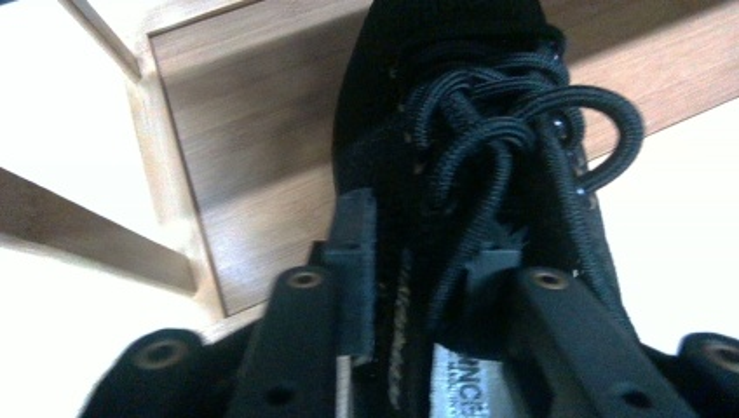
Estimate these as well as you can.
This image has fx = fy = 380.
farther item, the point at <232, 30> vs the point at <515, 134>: The point at <232, 30>.
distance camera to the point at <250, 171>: 203 mm.
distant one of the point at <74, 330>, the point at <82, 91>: The point at <82, 91>.
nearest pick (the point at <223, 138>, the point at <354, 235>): The point at <354, 235>.
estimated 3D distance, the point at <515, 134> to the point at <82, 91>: 261 mm.
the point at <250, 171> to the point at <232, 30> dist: 101 mm.
